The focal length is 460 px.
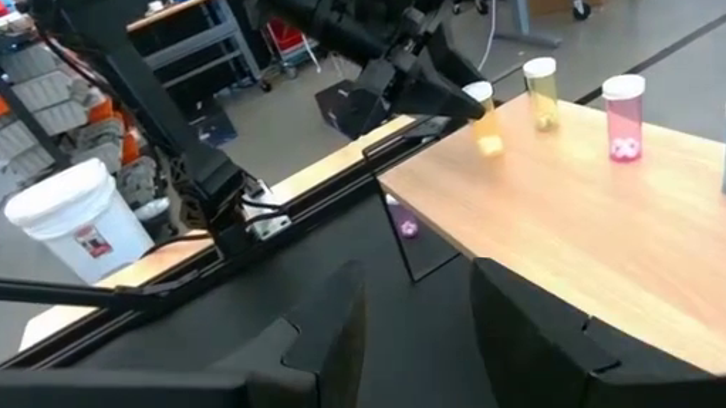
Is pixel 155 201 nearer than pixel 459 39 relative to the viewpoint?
Yes

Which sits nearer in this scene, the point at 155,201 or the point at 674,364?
the point at 674,364

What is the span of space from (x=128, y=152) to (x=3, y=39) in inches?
35.58

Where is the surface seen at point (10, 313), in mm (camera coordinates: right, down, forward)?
(-1892, 587, 2489)

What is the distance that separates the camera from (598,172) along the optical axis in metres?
0.346

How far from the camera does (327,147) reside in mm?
2853

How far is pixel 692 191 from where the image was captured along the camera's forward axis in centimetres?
29.8

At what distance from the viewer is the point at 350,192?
0.698 meters

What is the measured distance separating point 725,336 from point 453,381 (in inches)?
9.24

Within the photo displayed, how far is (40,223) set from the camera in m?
2.020

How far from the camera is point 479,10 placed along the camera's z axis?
13.249 ft

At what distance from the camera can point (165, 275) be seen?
2.232 ft

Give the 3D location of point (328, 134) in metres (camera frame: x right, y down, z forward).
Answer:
(-0.221, -0.454, 2.994)

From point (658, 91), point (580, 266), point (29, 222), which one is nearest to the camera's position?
point (580, 266)

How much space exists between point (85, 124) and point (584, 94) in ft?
8.960

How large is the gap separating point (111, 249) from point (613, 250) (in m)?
2.380

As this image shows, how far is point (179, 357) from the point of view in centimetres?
55.4

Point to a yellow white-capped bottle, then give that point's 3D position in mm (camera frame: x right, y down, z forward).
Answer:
[486, 120], at (107, -72, 392)
